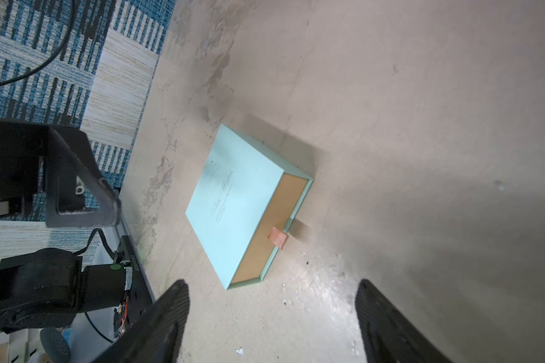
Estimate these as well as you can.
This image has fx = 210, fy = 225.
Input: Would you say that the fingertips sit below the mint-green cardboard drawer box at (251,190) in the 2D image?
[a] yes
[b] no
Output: [a] yes
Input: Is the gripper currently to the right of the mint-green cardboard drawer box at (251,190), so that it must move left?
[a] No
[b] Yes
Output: [b] Yes
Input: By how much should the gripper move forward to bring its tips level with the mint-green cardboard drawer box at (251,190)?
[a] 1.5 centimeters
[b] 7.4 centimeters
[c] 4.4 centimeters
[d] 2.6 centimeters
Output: [b] 7.4 centimeters
